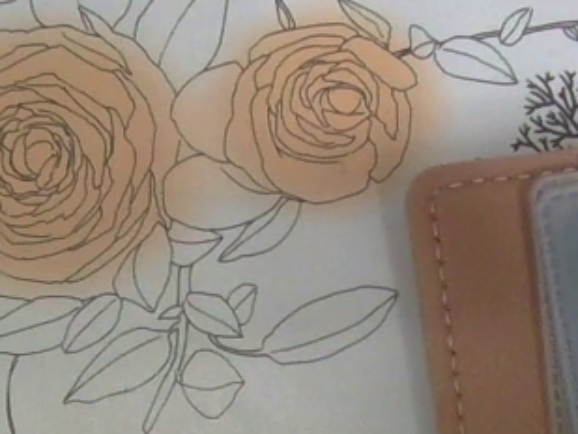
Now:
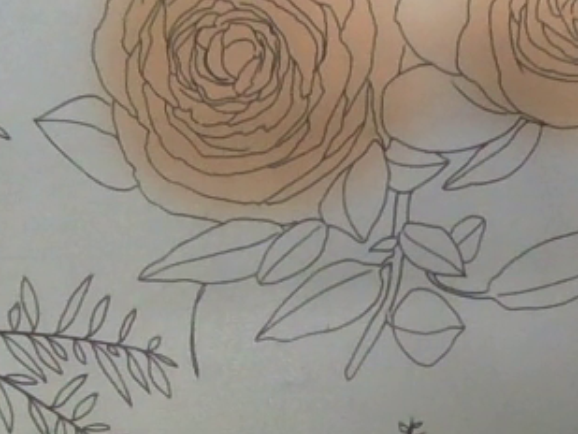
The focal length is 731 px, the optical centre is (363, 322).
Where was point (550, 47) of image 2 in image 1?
[304, 134]
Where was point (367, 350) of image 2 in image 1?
[161, 407]
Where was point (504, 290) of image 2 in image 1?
[276, 348]
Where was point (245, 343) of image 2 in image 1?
[55, 406]
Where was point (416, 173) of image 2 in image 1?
[194, 248]
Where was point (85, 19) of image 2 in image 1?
out of view
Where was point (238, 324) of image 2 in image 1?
[48, 389]
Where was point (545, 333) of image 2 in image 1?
[314, 384]
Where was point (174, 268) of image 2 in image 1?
out of view
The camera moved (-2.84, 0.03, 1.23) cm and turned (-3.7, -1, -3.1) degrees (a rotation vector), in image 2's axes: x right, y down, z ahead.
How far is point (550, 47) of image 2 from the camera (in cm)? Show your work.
In image 1: (304, 134)
Lens distortion: small
With the camera's turn undone = (304, 134) rotated by (3.7, 1, 3.1) degrees = (328, 80)
Shift in x = 328 - 550 = -222 px
Pixels from centre = 328 - 363 = -35 px
Depth = (focal length * move right - pixels from centre * move ahead) / shift = (731 * (-2.84) - (-35) * 1.23) / (-222) = (-2076.04 - (-43.05)) / (-222) = -2032.99 / (-222) = 9.2 cm
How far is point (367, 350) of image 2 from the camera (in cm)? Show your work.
In image 1: (161, 407)
Lens distortion: small
With the camera's turn undone = (161, 407) rotated by (3.7, 1, 3.1) degrees = (173, 349)
Shift in x = 173 - 367 = -194 px
Pixels from centre = 173 - 363 = -190 px
Depth = (focal length * move right - pixels from centre * move ahead) / shift = (731 * (-2.84) - (-190) * 1.23) / (-194) = (-2076.04 - (-233.7)) / (-194) = -1842.34 / (-194) = 9.5 cm
